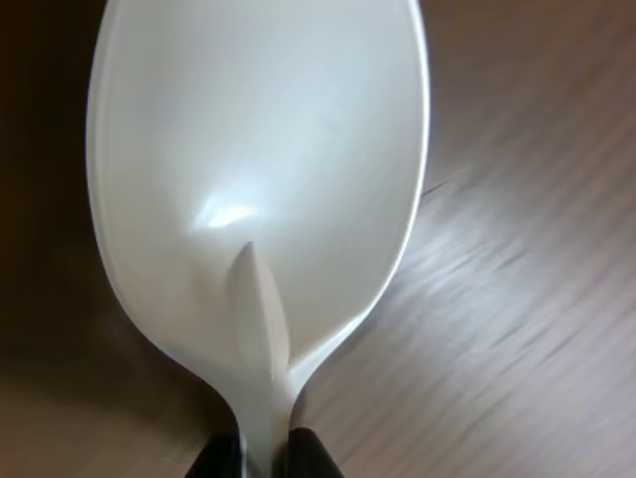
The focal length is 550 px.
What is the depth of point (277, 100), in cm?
6.6
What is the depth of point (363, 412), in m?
0.10
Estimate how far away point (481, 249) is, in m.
0.09
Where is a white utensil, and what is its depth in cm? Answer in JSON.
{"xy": [255, 137], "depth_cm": 6.8}
